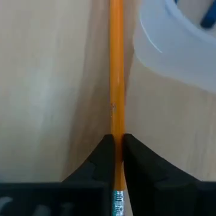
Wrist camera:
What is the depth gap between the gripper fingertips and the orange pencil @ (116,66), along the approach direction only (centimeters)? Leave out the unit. 0.8
